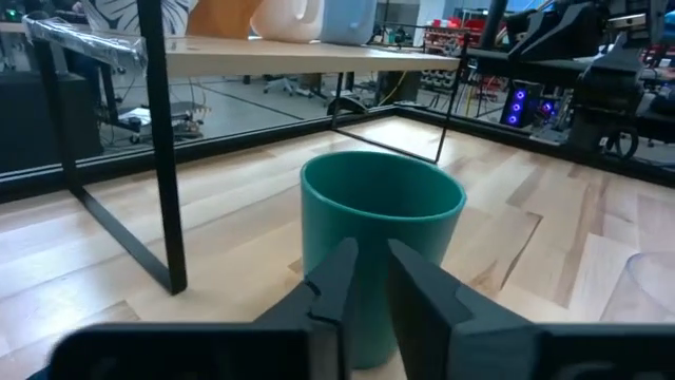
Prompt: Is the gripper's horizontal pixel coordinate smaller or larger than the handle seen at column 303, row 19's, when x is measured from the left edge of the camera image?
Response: Larger.

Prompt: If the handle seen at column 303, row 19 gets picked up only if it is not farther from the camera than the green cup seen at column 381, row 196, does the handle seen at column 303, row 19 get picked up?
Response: No.

